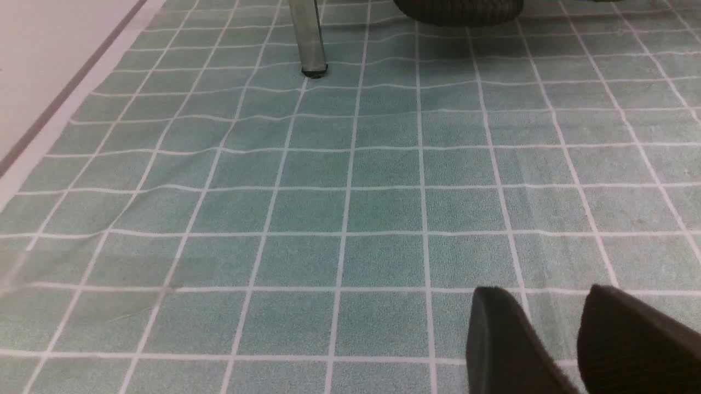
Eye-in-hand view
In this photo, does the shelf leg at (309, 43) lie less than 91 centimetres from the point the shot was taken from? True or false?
true
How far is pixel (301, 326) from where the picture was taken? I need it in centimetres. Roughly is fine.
Somewhere near 25 centimetres.
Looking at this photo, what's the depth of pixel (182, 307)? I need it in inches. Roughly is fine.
Roughly 10 inches from the viewpoint.
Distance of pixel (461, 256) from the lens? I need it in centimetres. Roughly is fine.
Its depth is about 27 centimetres.
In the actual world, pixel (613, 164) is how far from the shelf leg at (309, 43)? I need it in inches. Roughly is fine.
Somewhere around 9 inches.
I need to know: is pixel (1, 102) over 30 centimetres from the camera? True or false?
true
